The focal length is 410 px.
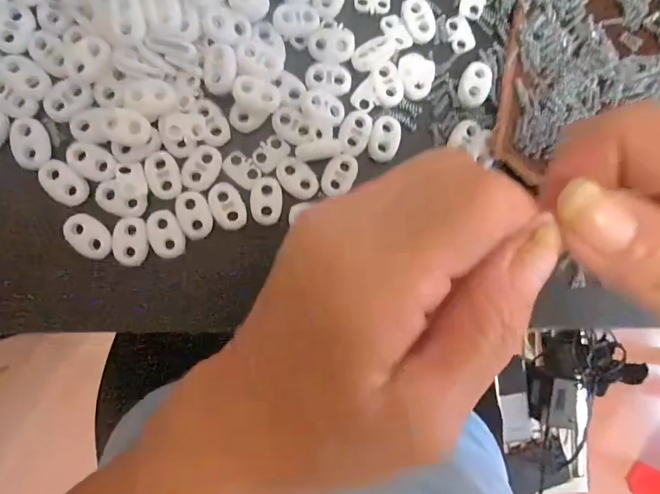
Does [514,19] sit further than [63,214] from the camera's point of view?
Yes

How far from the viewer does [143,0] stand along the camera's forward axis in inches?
7.11

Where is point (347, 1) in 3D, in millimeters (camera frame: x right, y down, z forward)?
(9, -124, 212)

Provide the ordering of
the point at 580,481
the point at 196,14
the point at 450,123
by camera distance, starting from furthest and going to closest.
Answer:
the point at 580,481
the point at 450,123
the point at 196,14

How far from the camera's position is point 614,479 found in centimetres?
101.7

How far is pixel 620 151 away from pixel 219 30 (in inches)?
6.59

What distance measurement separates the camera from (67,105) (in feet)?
0.616

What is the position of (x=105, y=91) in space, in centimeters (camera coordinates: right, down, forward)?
(-10.2, -7.1, 19.0)

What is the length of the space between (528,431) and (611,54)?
58.7cm

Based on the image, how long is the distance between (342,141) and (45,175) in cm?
13.7

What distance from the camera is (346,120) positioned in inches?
8.13

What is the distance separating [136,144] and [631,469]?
1.369 meters

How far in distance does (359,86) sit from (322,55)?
2.3 centimetres

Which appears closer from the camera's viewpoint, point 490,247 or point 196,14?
point 490,247

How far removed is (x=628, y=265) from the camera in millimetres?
108

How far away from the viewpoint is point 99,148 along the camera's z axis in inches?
7.48

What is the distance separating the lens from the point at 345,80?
0.679ft

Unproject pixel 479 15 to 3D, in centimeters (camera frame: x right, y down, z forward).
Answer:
(7.8, -12.1, 21.8)

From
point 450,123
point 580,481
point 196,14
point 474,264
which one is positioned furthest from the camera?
point 580,481

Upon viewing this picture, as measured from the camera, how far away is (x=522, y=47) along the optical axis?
0.216m

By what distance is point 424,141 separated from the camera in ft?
0.700

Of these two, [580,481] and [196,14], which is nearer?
[196,14]
